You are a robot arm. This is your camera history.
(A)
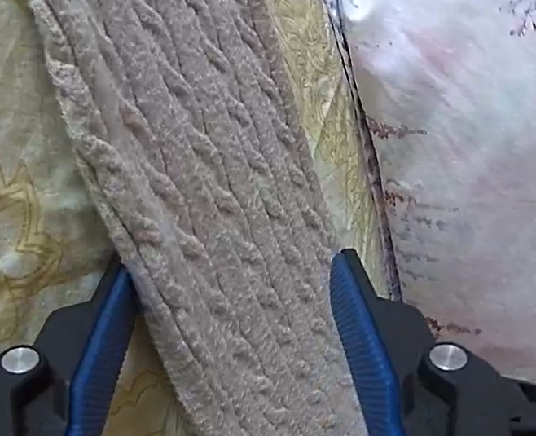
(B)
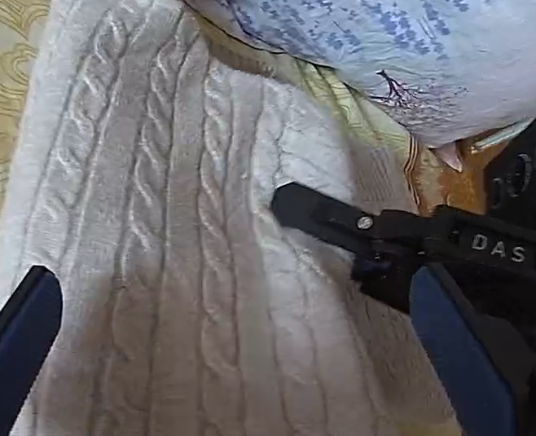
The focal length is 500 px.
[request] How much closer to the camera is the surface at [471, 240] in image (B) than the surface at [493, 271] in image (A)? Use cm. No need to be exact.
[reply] 6 centimetres
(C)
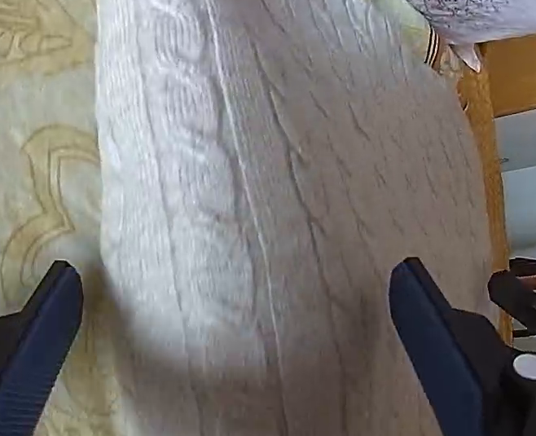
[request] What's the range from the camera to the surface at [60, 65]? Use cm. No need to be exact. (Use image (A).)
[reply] around 10 centimetres
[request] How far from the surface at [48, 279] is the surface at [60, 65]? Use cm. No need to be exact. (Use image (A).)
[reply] around 5 centimetres
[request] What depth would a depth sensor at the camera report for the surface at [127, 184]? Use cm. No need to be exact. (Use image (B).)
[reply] around 18 centimetres
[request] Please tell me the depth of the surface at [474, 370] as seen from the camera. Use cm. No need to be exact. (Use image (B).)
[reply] around 9 centimetres
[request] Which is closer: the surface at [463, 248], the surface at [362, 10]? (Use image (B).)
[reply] the surface at [463, 248]
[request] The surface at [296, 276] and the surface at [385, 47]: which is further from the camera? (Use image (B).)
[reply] the surface at [385, 47]
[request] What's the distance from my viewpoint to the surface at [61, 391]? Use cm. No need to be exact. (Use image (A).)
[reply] around 8 centimetres
